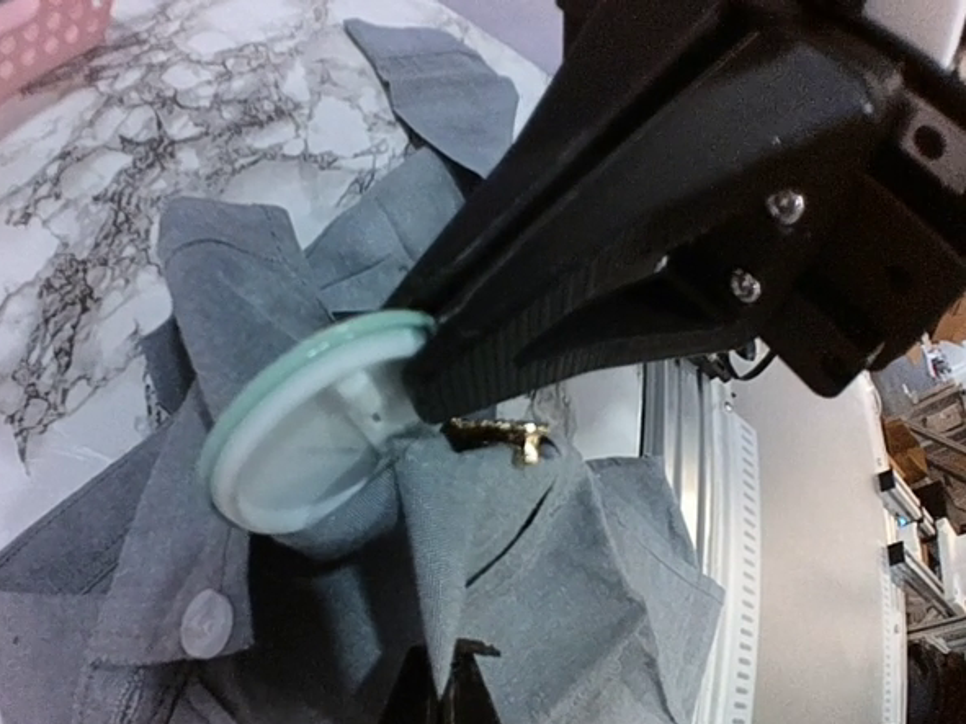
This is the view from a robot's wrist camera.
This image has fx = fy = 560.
how much left or right till im lined up with the grey button seen at (208,613)
Say it as you would aloud.

Five centimetres to the left

